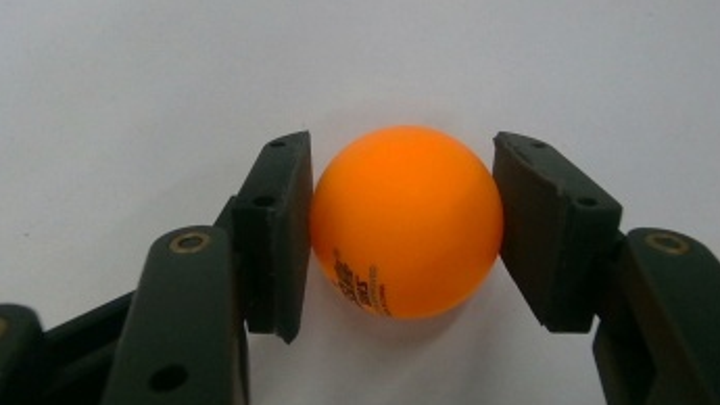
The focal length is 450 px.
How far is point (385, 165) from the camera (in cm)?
8.8
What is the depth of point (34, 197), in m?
0.109
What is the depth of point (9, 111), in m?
0.114
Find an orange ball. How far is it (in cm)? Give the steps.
Location: (405, 218)
Endpoints: (405, 126), (405, 318)
Apparent size = 318 - 126 = 192 px
Physical size ≈ 3.9 cm
Depth = focal length × physical size / apparent size = 450 × 3.9 / 192 = 9.1 cm
